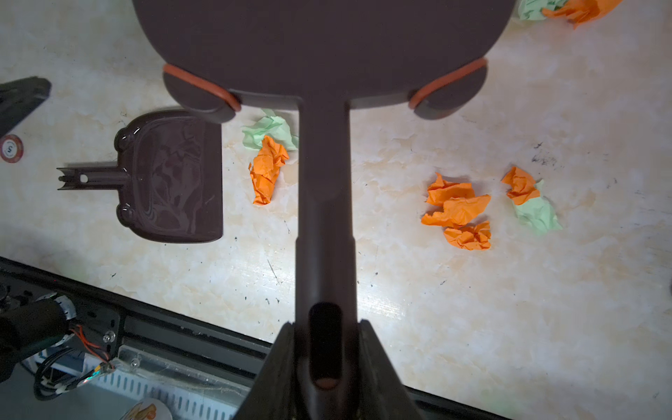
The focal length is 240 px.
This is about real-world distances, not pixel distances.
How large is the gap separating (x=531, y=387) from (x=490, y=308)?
0.097 meters

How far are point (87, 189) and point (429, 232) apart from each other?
1.599 ft

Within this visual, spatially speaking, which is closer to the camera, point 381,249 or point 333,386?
point 333,386

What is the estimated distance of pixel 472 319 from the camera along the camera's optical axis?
28.8 centimetres

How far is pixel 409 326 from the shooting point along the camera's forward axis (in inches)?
11.71

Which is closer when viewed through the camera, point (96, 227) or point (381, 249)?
point (381, 249)

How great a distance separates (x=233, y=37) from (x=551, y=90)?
35.5cm

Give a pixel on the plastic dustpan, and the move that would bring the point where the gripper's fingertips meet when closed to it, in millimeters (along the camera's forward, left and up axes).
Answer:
[174,177], offset (232, 209, 78)

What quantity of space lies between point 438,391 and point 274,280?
0.244 m

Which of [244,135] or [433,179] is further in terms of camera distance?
[244,135]

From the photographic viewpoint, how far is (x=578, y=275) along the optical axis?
0.273m

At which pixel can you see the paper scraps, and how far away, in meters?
(267,170), 0.281 meters

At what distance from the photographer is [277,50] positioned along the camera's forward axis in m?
0.087

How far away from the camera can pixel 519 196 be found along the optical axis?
0.866ft

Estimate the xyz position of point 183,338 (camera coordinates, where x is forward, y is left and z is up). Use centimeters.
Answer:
(33.4, 20.1, -18.4)

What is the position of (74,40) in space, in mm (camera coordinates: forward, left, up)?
(346, 370, 219)

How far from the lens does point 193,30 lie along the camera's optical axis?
8.8 centimetres

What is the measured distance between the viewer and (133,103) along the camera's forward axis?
0.337 meters

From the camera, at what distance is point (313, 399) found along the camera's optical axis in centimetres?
7.1

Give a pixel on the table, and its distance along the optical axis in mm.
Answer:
(473, 309), 288 mm
